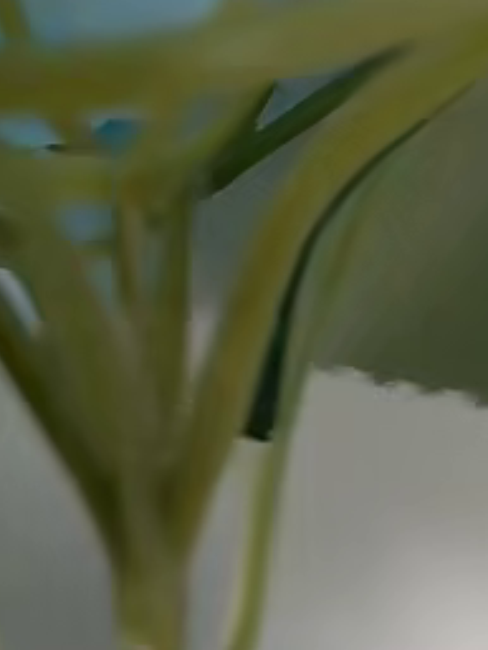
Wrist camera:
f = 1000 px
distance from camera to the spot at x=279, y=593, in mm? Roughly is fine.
Approximately 111 millimetres.

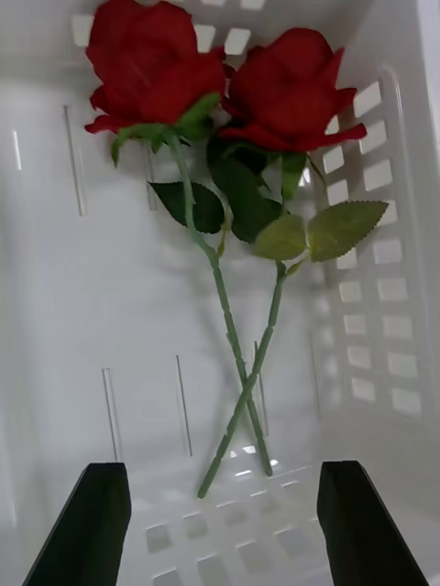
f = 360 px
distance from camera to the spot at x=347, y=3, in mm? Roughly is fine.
Approximately 222 millimetres.

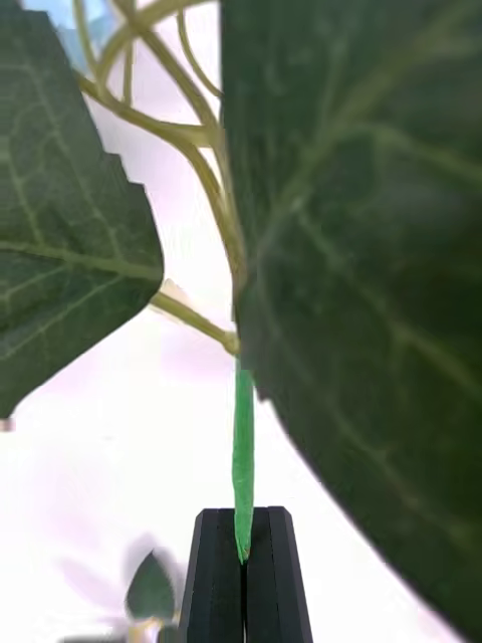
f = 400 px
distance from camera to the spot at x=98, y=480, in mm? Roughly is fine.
Approximately 255 millimetres.

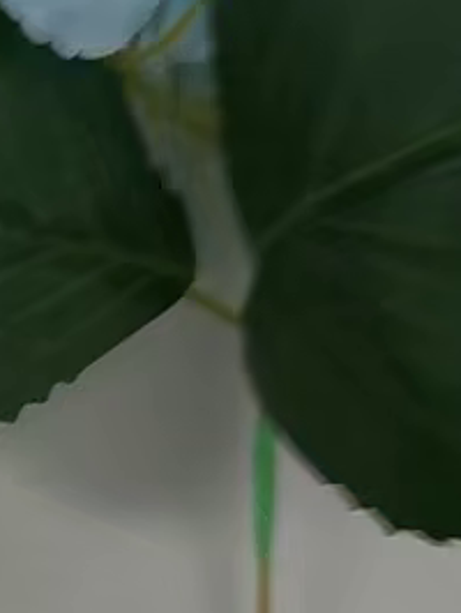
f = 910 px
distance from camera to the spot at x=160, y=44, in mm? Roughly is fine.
Approximately 143 millimetres.

